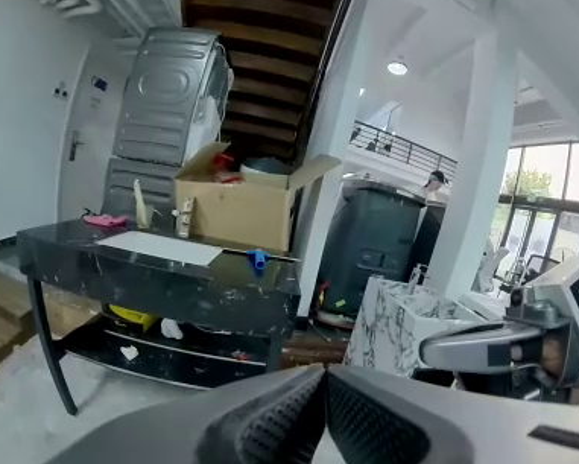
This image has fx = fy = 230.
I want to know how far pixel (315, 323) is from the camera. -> 1.460 metres
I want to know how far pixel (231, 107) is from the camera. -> 2.438 metres
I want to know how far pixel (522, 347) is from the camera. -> 0.116 metres
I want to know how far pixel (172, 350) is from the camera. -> 0.898 metres
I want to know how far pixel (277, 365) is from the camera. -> 0.654 metres
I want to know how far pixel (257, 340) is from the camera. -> 1.094 metres
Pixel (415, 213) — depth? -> 1.418 metres
